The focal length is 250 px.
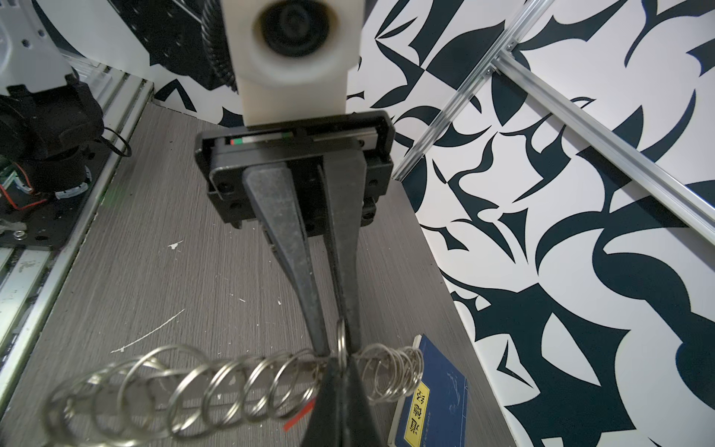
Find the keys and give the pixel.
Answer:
(298, 417)

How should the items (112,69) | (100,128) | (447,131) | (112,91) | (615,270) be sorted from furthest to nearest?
(447,131), (112,69), (112,91), (615,270), (100,128)

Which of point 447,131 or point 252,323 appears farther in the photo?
point 447,131

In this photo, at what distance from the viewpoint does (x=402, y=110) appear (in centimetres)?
73.0

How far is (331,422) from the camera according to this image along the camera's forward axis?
6.5 centimetres

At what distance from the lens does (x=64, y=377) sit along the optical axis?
25.4cm

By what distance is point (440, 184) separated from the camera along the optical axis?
75.7 cm

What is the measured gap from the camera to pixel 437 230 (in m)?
0.745

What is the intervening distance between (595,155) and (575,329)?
0.303 m

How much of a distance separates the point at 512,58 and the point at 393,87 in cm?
28.3

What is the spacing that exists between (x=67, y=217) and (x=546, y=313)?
80.5cm

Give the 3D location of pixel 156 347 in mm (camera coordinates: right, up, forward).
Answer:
(-220, -136, 298)

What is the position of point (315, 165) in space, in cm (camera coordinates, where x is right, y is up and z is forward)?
(-1.3, 2.8, 12.3)

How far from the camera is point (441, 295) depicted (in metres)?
0.622

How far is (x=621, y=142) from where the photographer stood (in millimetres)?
419

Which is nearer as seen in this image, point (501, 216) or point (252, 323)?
point (252, 323)

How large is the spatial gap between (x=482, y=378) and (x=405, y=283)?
238mm

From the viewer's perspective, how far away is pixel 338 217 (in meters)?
0.112
